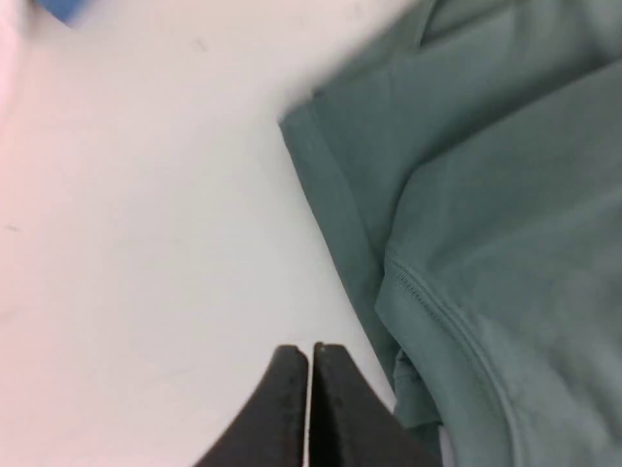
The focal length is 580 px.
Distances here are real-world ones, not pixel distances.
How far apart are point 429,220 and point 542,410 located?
0.295 feet

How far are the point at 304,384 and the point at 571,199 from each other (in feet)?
0.599

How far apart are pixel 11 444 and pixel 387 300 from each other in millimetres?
229

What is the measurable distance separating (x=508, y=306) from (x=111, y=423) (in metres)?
0.214

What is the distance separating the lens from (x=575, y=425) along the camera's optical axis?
23.6cm

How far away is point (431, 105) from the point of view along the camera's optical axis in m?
0.259

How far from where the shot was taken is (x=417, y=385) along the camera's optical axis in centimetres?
25.8

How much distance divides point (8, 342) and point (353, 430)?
300 millimetres

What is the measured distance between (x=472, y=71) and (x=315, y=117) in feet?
0.231

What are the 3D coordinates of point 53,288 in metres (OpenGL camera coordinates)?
(-0.141, -0.030, -0.318)

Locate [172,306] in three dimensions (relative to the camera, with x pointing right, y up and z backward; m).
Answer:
(-0.073, -0.038, -0.306)

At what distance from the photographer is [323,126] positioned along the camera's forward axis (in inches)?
10.43

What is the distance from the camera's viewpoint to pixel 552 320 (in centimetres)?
25.4

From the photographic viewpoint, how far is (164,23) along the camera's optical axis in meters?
0.296

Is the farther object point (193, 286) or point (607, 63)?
point (193, 286)

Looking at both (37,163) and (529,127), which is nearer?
(529,127)

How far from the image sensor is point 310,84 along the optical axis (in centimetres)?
28.5

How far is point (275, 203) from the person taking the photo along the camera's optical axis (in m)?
0.293

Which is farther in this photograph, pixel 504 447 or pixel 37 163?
pixel 37 163

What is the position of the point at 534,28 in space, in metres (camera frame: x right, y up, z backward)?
(0.095, 0.087, -0.254)

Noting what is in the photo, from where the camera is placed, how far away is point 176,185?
0.302 meters
